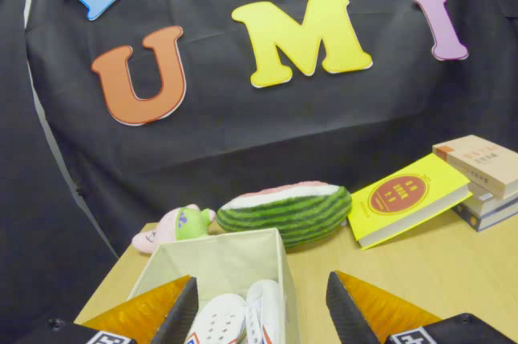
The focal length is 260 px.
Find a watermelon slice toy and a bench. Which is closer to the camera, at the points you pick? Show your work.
Watermelon slice toy: pixel (290, 209), depth ~ 48.7 cm
Bench: pixel (459, 277), depth ~ 31.3 cm
Comparison: 31.3 < 48.7
Answer: bench
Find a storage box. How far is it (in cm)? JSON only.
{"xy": [226, 261], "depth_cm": 35.6}
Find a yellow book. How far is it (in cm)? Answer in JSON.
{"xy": [406, 201], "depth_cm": 48.0}
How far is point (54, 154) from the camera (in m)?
0.769
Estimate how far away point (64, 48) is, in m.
0.636
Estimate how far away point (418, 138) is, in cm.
70.3
